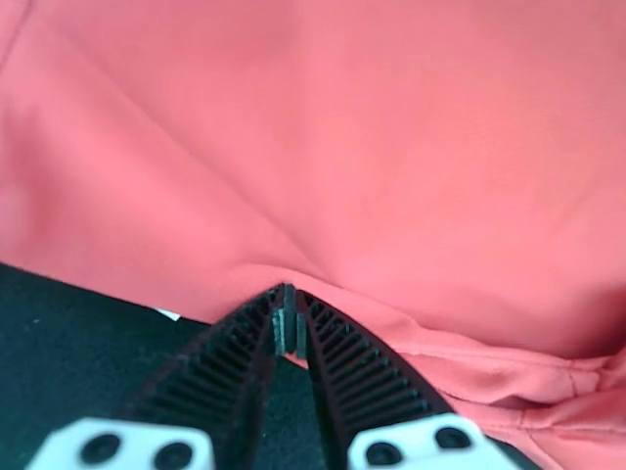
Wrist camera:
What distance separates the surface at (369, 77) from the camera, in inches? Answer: 4.8 inches.
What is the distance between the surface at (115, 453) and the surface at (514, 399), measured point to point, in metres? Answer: 0.124 metres.
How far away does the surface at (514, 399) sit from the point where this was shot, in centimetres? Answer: 14.7 centimetres.
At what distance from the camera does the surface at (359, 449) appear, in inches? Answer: 3.0 inches.
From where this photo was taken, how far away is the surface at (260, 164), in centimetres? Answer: 12.8 centimetres.
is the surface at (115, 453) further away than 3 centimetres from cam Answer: Yes.
